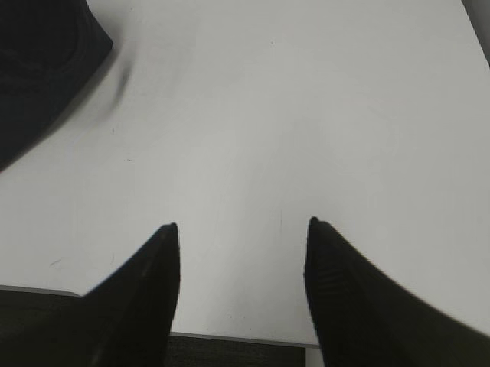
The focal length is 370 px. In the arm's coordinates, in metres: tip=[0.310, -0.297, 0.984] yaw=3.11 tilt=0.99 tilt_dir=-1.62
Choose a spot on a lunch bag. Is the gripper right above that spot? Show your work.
Lunch bag: pixel (42, 69)
Going straight down, the gripper lands at: (232, 345)
Offset right in the picture ≈ -0.185 m
Offset up in the picture ≈ 0.235 m
Picture right, in the arm's axes = (cos(yaw), sin(yaw)) = (cos(3.11), sin(3.11)) = (-1.000, 0.032)
Picture up, in the arm's axes = (-sin(yaw), cos(yaw)) = (-0.032, -1.000)
Move = offset right × picture right + offset up × picture up = -0.185 × (-1.000, 0.032) + 0.235 × (-0.032, -1.000) = (0.177, -0.241) m
New position = tip + move = (0.310, -0.297) + (0.177, -0.241) = (0.487, -0.538) m
Length of the move = √(0.177² + (-0.241)²) = 0.299 m
Lined up (within 0.02 m)? 0.299 ≥ 0.02, so no
